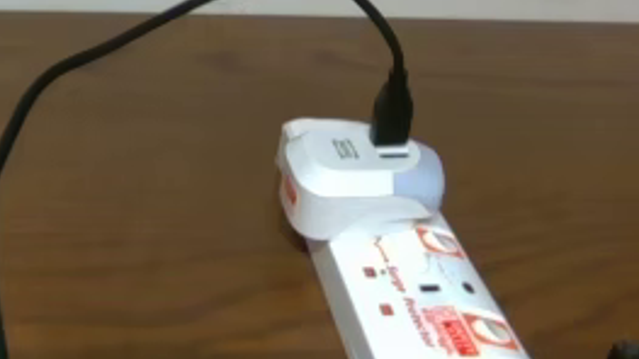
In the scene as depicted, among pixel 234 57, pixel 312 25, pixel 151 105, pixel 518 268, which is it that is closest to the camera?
pixel 518 268

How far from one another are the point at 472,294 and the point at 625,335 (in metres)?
0.08

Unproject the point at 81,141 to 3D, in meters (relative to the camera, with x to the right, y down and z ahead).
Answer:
(-0.135, -0.021, 0.434)

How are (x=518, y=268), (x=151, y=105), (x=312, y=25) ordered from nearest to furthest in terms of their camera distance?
(x=518, y=268) < (x=151, y=105) < (x=312, y=25)

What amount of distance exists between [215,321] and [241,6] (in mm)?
341

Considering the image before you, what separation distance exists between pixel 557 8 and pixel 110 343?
0.51m

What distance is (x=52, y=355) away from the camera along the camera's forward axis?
30.6cm

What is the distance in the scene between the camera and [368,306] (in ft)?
1.08

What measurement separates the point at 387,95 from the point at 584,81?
0.24m

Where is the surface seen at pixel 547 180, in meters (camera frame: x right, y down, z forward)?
(0.125, 0.000, 0.473)

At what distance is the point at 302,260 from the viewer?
378 mm

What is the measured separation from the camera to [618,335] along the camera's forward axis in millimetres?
374

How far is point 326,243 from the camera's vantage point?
1.201ft

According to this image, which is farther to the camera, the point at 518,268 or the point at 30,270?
the point at 518,268

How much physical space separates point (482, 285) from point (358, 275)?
0.05m

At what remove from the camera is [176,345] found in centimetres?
32.2

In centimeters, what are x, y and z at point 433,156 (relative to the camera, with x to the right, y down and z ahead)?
(5.3, -1.2, 39.8)

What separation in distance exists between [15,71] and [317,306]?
27.0 centimetres

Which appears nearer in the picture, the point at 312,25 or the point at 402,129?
the point at 402,129

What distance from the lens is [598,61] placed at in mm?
622

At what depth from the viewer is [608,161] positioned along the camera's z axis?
499 millimetres

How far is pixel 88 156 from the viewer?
1.388ft
